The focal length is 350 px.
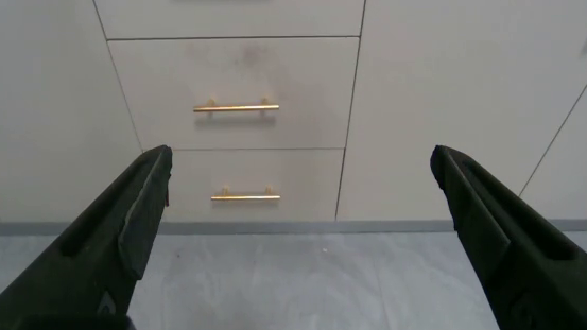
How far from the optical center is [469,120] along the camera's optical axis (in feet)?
2.267

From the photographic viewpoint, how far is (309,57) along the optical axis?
1.904 feet

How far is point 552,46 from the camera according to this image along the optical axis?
597 mm

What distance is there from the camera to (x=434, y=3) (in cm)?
53.7

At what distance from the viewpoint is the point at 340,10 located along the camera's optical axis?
53.5cm

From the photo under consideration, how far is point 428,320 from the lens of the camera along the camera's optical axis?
79.0 centimetres

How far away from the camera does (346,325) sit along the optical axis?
0.765 m

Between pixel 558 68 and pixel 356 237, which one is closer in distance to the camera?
pixel 558 68

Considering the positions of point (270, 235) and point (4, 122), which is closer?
point (4, 122)

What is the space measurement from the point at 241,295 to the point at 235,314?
0.046 meters

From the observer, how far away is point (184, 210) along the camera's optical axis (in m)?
0.817

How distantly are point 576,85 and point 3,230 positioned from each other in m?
1.397

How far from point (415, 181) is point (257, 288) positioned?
0.442 m

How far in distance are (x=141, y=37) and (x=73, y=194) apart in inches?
17.51

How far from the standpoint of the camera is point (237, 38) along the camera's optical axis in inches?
21.68

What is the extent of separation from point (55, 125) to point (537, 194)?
3.528 feet

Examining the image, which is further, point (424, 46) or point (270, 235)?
point (270, 235)

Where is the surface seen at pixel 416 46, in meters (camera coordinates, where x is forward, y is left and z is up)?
(0.581, -0.202, 0.197)

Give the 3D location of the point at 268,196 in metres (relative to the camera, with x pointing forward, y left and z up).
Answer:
(0.778, 0.059, -0.072)

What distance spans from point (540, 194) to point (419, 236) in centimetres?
29.7

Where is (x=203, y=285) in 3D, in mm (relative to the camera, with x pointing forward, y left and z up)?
(821, 218, -291)
